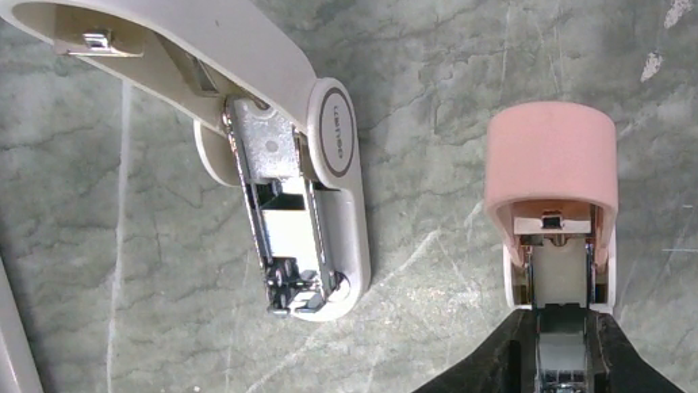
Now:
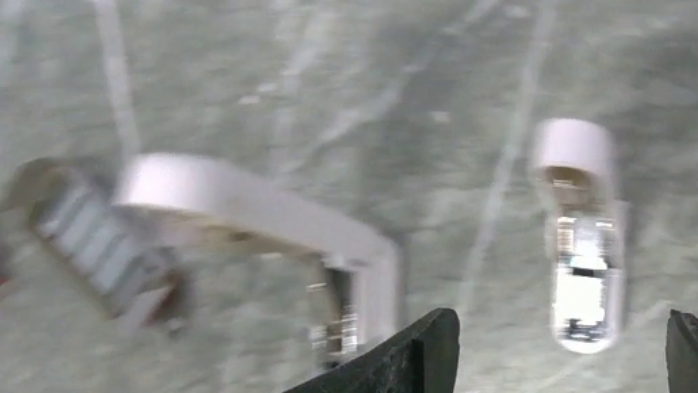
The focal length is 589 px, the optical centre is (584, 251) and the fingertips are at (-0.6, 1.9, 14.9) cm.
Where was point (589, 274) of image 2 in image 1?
[292, 204]
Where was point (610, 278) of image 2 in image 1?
[339, 204]
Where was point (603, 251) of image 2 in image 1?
[301, 166]
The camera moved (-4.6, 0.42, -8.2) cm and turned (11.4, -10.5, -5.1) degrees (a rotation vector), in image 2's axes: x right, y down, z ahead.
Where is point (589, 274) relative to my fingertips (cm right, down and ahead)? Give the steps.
In image 1: (292, 204)
Lens distortion: small
With the camera's turn undone = (292, 204) rotated by (-11.4, 10.5, 5.1) degrees = (416, 301)
Parallax in x = 416 - 589 = -173 px
Pixels from centre = 416 - 584 = -168 px
Depth = (focal length · move right - pixels from centre · move ahead) / parallax = (589 · (-4.6) - (-168) · (-8.2)) / (-173) = (-2709.4 - 1377.6) / (-173) = -4087 / (-173) = 23.6 cm
Right of the camera = (x - centre x) · depth / focal length = (589 - 584) · 23.6 / 589 = 0.2 cm
Down from the camera = (y - centre y) · depth / focal length = (274 - 251) · 23.6 / 589 = 0.9 cm
Offset = (right, down, depth) - fingertips = (0.2, 0.9, 23.6) - (-0.6, 1.9, 14.9) = (0.8, -1.0, 8.7) cm
If I closed now, would that point be between the fingertips? no
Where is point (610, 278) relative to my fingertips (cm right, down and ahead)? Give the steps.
In image 1: (339, 204)
Lens distortion: small
With the camera's turn undone = (339, 204) rotated by (-11.4, 10.5, 5.1) degrees = (458, 305)
Parallax in x = 458 - 610 = -152 px
Pixels from centre = 458 - 584 = -126 px
Depth = (focal length · move right - pixels from centre · move ahead) / parallax = (589 · (-4.6) - (-126) · (-8.2)) / (-152) = (-2709.4 - 1033.2) / (-152) = -3742.6 / (-152) = 24.6 cm
Right of the camera = (x - centre x) · depth / focal length = (610 - 584) · 24.6 / 589 = 1.1 cm
Down from the camera = (y - centre y) · depth / focal length = (278 - 251) · 24.6 / 589 = 1.1 cm
Offset = (right, down, depth) - fingertips = (1.1, 1.1, 24.6) - (-0.6, 1.9, 14.9) = (1.7, -0.8, 9.7) cm
If I closed now, would that point be between the fingertips? no
